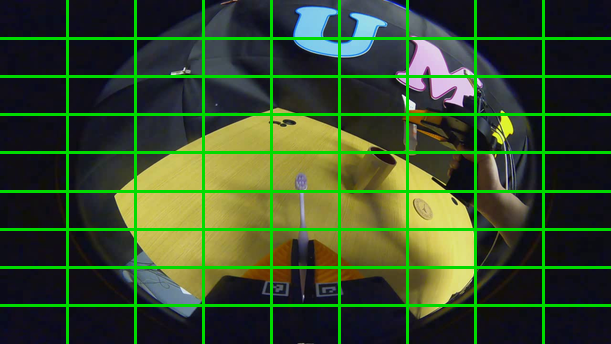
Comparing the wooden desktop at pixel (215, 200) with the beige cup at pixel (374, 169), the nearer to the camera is the wooden desktop.
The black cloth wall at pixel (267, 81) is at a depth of 55 centimetres.
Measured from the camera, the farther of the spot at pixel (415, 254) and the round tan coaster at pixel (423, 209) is the round tan coaster at pixel (423, 209).
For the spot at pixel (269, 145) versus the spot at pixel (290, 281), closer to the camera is the spot at pixel (290, 281).
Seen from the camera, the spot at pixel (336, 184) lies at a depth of 36 centimetres.
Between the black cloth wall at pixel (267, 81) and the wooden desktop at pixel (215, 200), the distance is 61 centimetres.
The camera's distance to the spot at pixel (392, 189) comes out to 40 centimetres.
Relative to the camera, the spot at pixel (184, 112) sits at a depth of 47 centimetres.
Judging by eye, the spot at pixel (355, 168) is 44 centimetres from the camera.
